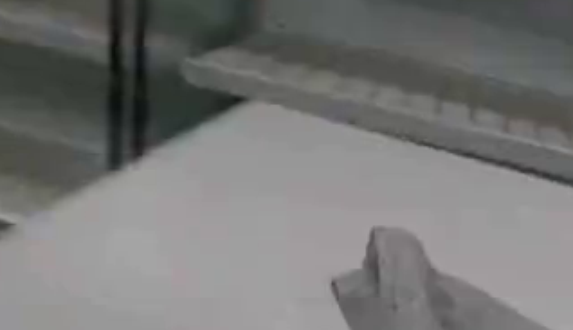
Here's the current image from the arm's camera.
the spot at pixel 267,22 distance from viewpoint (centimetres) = 134.3
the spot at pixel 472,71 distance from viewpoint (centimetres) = 125.9
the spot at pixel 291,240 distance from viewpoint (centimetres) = 39.7
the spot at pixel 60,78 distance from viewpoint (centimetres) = 145.5
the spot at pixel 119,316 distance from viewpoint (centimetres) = 30.4
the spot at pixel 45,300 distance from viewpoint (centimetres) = 31.0
